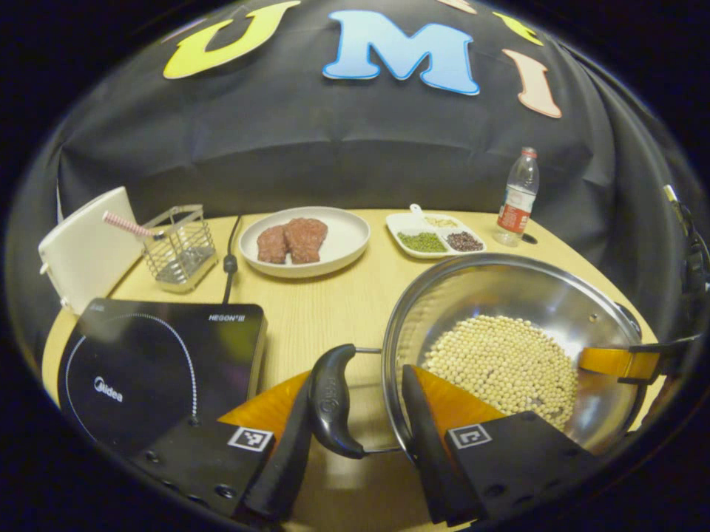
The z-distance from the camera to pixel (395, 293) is 30.5 centimeters.
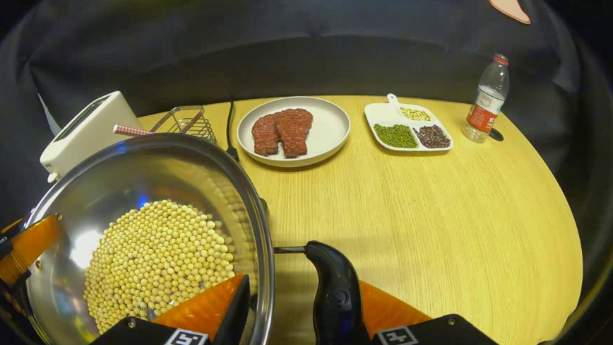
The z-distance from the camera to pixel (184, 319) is 6.9 centimeters.
